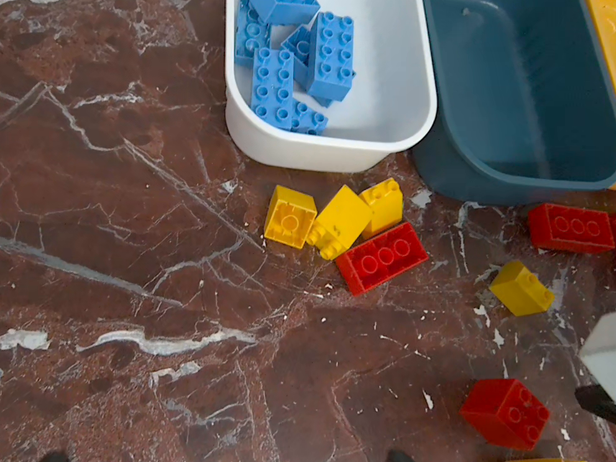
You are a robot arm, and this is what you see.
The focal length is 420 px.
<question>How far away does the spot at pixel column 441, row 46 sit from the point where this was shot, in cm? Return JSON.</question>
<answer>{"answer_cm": 46}</answer>
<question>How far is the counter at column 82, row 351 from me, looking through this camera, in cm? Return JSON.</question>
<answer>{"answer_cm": 26}</answer>
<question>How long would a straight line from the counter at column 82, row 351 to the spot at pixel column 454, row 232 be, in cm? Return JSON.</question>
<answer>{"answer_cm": 32}</answer>
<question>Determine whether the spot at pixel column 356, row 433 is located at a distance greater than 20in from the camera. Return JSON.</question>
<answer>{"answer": false}</answer>
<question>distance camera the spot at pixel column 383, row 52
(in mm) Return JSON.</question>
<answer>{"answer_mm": 404}</answer>
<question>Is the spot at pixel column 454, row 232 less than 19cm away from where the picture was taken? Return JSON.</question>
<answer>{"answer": false}</answer>
